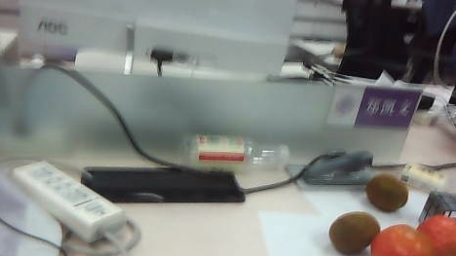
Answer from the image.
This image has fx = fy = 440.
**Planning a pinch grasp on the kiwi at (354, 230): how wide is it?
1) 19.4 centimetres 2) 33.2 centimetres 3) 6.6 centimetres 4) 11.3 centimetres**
3

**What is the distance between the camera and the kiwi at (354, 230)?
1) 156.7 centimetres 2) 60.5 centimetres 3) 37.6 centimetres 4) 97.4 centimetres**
2

